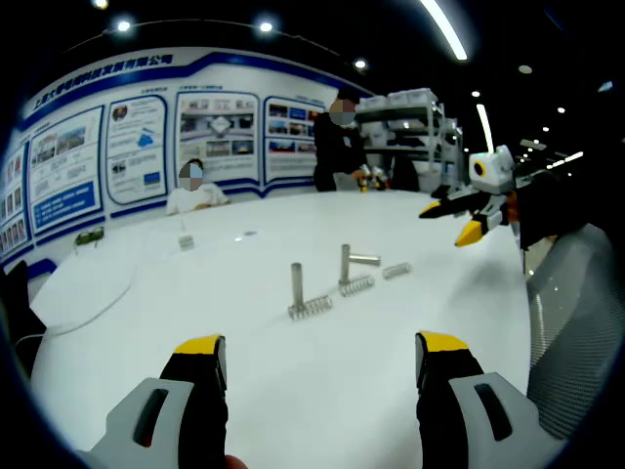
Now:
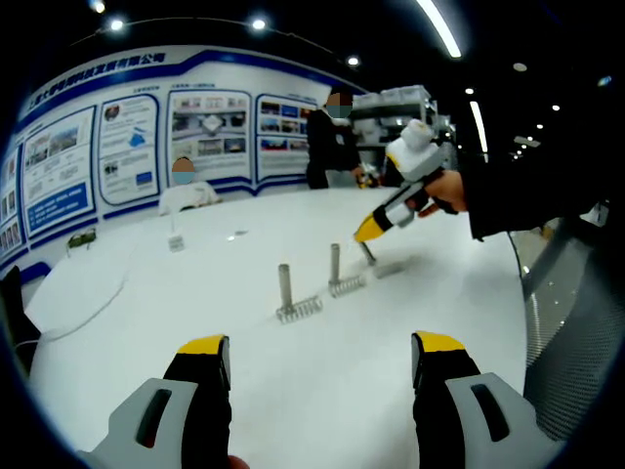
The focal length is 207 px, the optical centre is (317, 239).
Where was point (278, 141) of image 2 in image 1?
[286, 143]
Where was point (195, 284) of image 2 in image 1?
[206, 283]
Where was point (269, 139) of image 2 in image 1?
[276, 141]
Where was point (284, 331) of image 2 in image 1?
[294, 330]
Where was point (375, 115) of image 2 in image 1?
[382, 118]
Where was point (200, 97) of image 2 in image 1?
[208, 98]
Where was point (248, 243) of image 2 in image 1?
[257, 244]
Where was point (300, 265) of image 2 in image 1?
[311, 265]
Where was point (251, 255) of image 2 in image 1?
[261, 255]
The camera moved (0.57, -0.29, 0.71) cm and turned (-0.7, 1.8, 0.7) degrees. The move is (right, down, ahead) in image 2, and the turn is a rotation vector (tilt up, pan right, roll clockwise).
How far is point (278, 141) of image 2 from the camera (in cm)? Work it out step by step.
Match in image 1: (286, 143)
Lens distortion: too large to triangulate
Depth by eye ≈ 228.4 cm
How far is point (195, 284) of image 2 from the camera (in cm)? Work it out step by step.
Match in image 1: (206, 283)
Lens distortion: too large to triangulate
Depth by eye ≈ 27.1 cm
